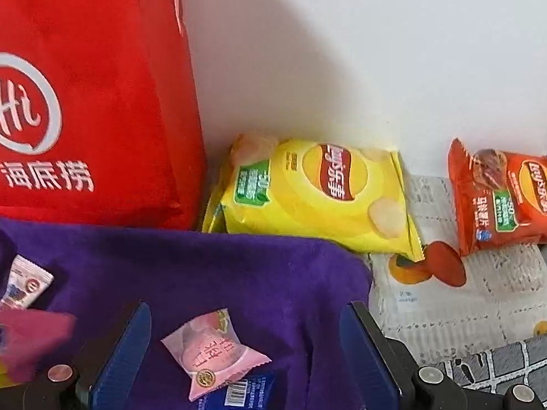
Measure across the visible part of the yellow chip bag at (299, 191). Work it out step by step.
True span ≈ 16.9 cm
Edges: (218, 180), (408, 206)
Span in the image = √((408 − 218)² + (206 − 180)²) = 192 px
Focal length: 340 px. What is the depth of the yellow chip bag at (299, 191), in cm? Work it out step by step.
Depth = focal length × true span ÷ span in the image = 340 × 16.9 ÷ 192 = 29.9 cm
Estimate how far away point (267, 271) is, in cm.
25.6
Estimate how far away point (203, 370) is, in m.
0.199
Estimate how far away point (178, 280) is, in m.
0.264
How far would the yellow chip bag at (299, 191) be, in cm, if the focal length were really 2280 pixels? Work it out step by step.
Depth = focal length × true span ÷ span in the image = 2280 × 16.9 ÷ 192 = 200.7 cm
